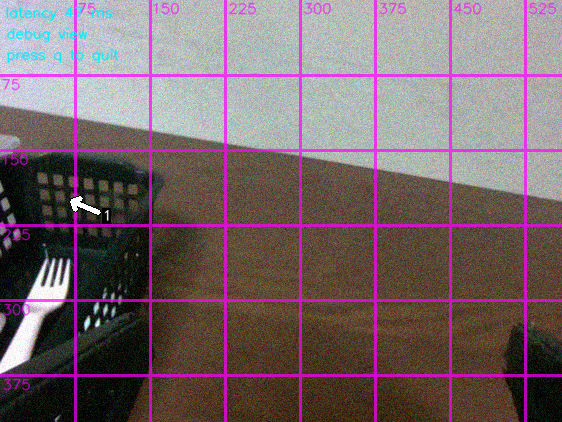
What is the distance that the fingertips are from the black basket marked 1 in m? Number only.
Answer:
0.325
